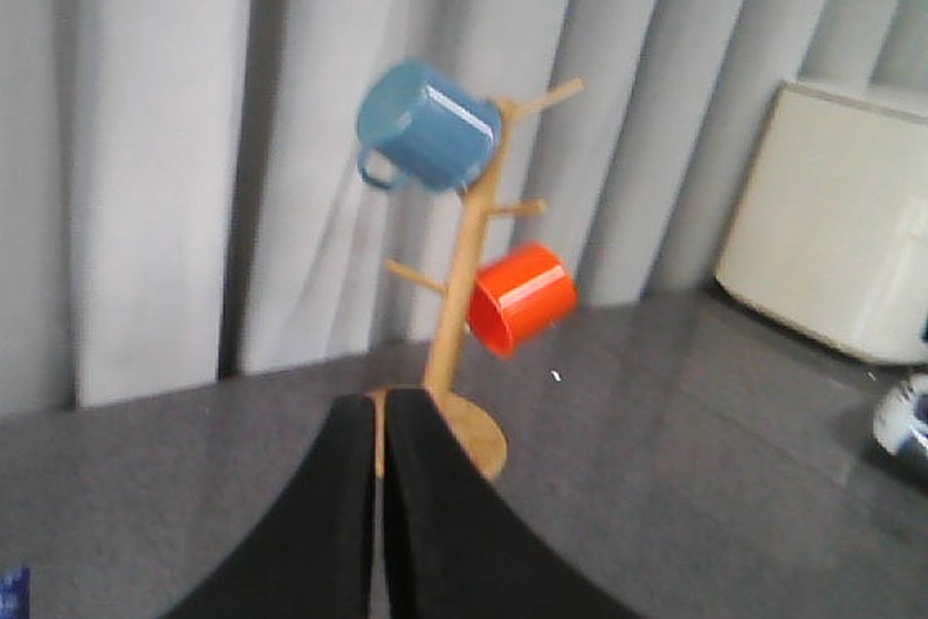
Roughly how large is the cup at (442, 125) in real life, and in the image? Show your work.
True span ≈ 9.1 cm
Endpoints: (357, 123), (500, 128)
Span in the image = √((500 − 357)² + (128 − 123)²) = 143 px
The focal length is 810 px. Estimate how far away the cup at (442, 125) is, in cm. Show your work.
Depth = focal length × true span ÷ span in the image = 810 × 9.1 ÷ 143 = 51.5 cm
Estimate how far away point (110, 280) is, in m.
0.598
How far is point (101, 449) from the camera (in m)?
0.587
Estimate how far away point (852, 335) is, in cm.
90.3
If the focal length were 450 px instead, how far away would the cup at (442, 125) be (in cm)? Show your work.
Depth = focal length × true span ÷ span in the image = 450 × 9.1 ÷ 143 = 28.6 cm
